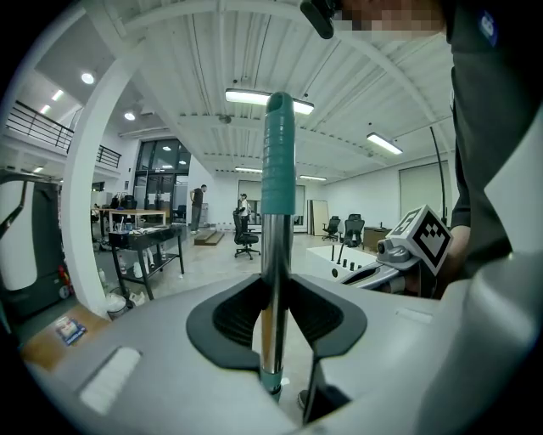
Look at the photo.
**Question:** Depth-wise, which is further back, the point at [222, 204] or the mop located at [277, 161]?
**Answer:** The point at [222, 204].

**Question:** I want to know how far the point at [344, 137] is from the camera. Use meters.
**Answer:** 2.442 meters.

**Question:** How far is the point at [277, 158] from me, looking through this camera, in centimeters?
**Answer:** 7.8 centimeters.

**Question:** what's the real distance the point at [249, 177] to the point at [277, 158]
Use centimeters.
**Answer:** 573.3 centimeters.

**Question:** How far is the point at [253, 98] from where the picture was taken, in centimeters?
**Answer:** 126.1 centimeters.

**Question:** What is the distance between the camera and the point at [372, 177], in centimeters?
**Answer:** 387.4 centimeters.

